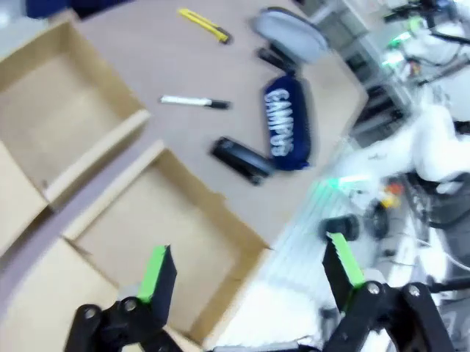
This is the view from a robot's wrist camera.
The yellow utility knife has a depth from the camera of 564 millimetres.
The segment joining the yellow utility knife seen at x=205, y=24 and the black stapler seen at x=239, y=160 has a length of 359 millimetres.
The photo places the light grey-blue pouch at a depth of 649 millimetres.
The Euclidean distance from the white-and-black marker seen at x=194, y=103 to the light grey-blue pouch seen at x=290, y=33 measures 377 millimetres.
